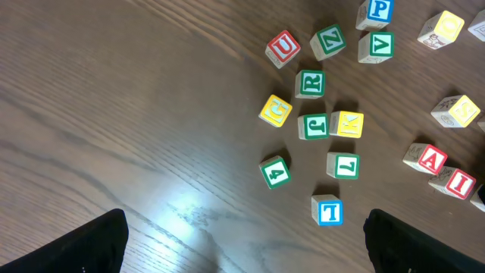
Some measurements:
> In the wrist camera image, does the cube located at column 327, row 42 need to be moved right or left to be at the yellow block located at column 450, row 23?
right
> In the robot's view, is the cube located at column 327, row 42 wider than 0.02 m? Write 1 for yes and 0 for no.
1
